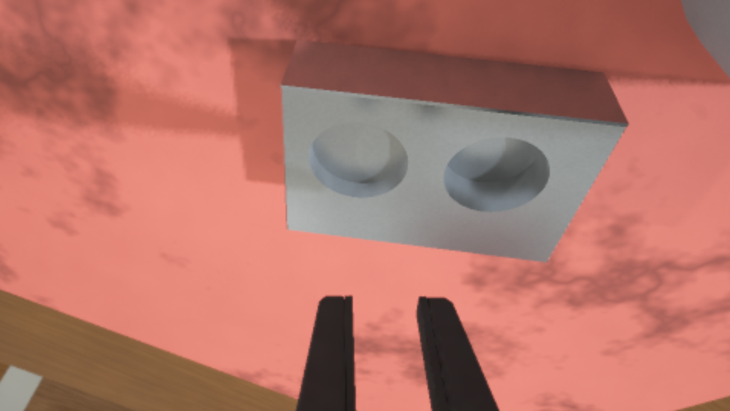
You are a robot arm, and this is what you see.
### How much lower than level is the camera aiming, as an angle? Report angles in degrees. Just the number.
43

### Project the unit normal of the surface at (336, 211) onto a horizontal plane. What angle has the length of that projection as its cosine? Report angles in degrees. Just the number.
90

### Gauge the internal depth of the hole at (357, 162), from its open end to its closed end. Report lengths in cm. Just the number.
0.5

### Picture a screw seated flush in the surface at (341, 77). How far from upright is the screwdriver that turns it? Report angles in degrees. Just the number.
90

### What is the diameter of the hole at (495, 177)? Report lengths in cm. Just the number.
2.3

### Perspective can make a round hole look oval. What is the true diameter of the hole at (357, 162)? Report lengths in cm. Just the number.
2.3

